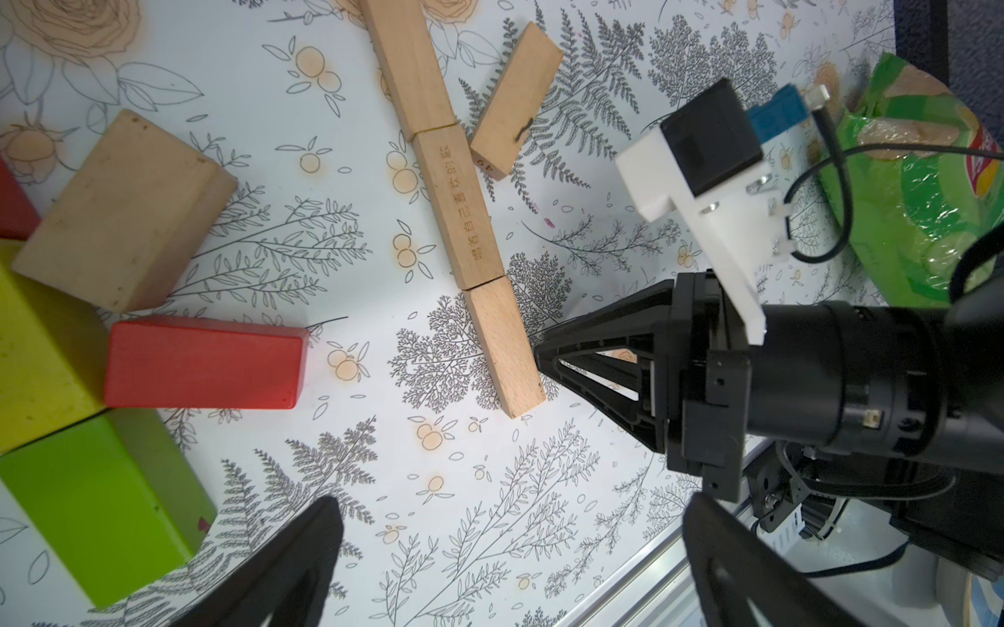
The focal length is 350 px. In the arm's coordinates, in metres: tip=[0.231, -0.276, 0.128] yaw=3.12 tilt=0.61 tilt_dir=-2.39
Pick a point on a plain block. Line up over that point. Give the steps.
Plain block: at (120, 236)
Spot straight below the gripper: (419, 398)
Gap right in the image ≈ -0.104 m
Gap up in the image ≈ 0.074 m
Image right, in the arm's axes = (cos(yaw), sin(yaw)) = (cos(3.12), sin(3.12)) = (-1.000, 0.022)
Image up, in the arm's axes = (-sin(yaw), cos(yaw)) = (-0.022, -1.000)
Move = gap right × image right + gap up × image up = -0.104 × (-1.000, 0.022) + 0.074 × (-0.022, -1.000) = (0.102, -0.076) m
Goal = tip + move = (0.231, -0.276) + (0.102, -0.076) = (0.333, -0.352) m
Distance to move = √(0.102² + (-0.076)²) = 0.127 m
Already lined up (within 0.02 m)? 0.127 ≥ 0.02, so no
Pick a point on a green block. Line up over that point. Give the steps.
Green block: at (106, 486)
Spot straight below the gripper: (419, 398)
Gap right in the image ≈ -0.113 m
Gap up in the image ≈ -0.006 m
Image right, in the arm's axes = (cos(yaw), sin(yaw)) = (cos(3.12), sin(3.12)) = (-1.000, 0.022)
Image up, in the arm's axes = (-sin(yaw), cos(yaw)) = (-0.022, -1.000)
Move = gap right × image right + gap up × image up = -0.113 × (-1.000, 0.022) + (-0.006) × (-0.022, -1.000) = (0.113, 0.004) m
Goal = tip + move = (0.231, -0.276) + (0.113, 0.004) = (0.344, -0.272) m
Distance to move = √(0.113² + 0.004²) = 0.113 m
Already lined up (within 0.02 m)? 0.113 ≥ 0.02, so no
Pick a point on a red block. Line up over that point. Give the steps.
Red block: at (179, 362)
Spot straight below the gripper: (419, 398)
Gap right in the image ≈ -0.091 m
Gap up in the image ≈ 0.032 m
Image right, in the arm's axes = (cos(yaw), sin(yaw)) = (cos(3.12), sin(3.12)) = (-1.000, 0.022)
Image up, in the arm's axes = (-sin(yaw), cos(yaw)) = (-0.022, -1.000)
Move = gap right × image right + gap up × image up = -0.091 × (-1.000, 0.022) + 0.032 × (-0.022, -1.000) = (0.090, -0.034) m
Goal = tip + move = (0.231, -0.276) + (0.090, -0.034) = (0.321, -0.310) m
Distance to move = √(0.090² + (-0.034)²) = 0.096 m
Already lined up (within 0.02 m)? 0.096 ≥ 0.02, so no
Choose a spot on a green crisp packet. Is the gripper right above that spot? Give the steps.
Green crisp packet: at (904, 184)
Spot straight below the gripper: (419, 398)
Gap right in the image ≈ 0.371 m
Gap up in the image ≈ 0.132 m
Image right, in the arm's axes = (cos(yaw), sin(yaw)) = (cos(3.12), sin(3.12)) = (-1.000, 0.022)
Image up, in the arm's axes = (-sin(yaw), cos(yaw)) = (-0.022, -1.000)
Move = gap right × image right + gap up × image up = 0.371 × (-1.000, 0.022) + 0.132 × (-0.022, -1.000) = (-0.374, -0.124) m
Goal = tip + move = (0.231, -0.276) + (-0.374, -0.124) = (-0.143, -0.400) m
Distance to move = √((-0.374)² + (-0.124)²) = 0.394 m
Lined up (within 0.02 m)? 0.394 ≥ 0.02, so no
